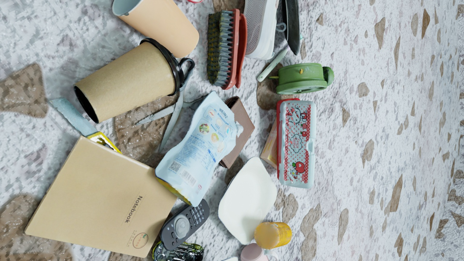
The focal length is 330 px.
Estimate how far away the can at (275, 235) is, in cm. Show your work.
Edge pixels: (254, 235), (292, 235)
Physical size across the view: about 9.0 cm
Size in the image = 292 - 254 = 38 px
Distance = focal length * physical size / size in the image = 330 * 9.0 / 38 = 78.2 cm
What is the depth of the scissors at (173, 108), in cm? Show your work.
Edge pixels: (188, 58), (140, 124)
Physical size across the view: about 14.6 cm
Size in the image = sqrt((188 - 140)^2 + (124 - 58)^2) = 82 px
Distance = focal length * physical size / size in the image = 330 * 14.6 / 82 = 58.8 cm
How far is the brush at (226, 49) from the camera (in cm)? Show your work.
Edge pixels: (228, 10), (226, 89)
Physical size across the view: about 15.0 cm
Size in the image = sqrt((228 - 226)^2 + (89 - 10)^2) = 79 px
Distance = focal length * physical size / size in the image = 330 * 15.0 / 79 = 62.7 cm
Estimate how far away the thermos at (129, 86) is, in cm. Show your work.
Edge pixels: (86, 112), (173, 56)
Physical size across the view: about 15.0 cm
Size in the image = sqrt((173 - 86)^2 + (112 - 56)^2) = 103 px
Distance = focal length * physical size / size in the image = 330 * 15.0 / 103 = 48.1 cm
